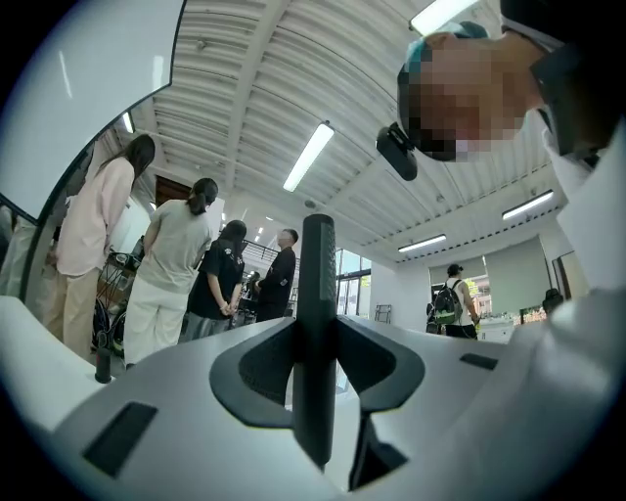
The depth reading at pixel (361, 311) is 4.97 meters.
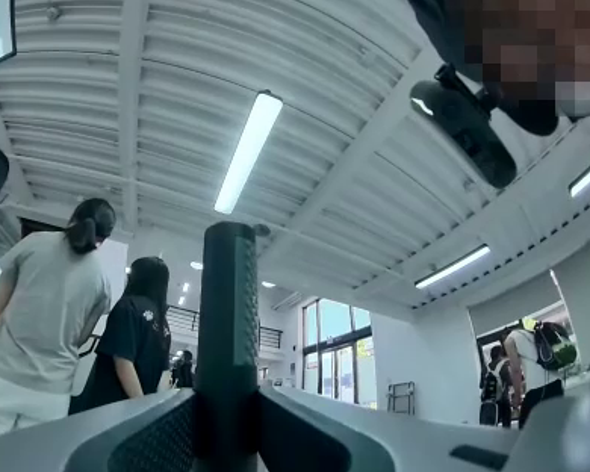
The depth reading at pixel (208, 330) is 0.08 meters.
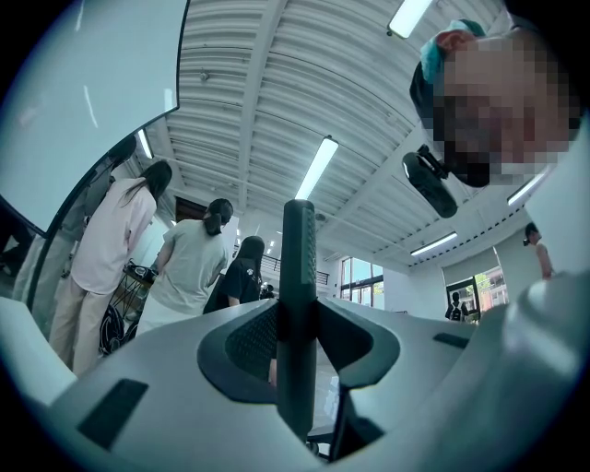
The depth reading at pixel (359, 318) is 0.06 meters.
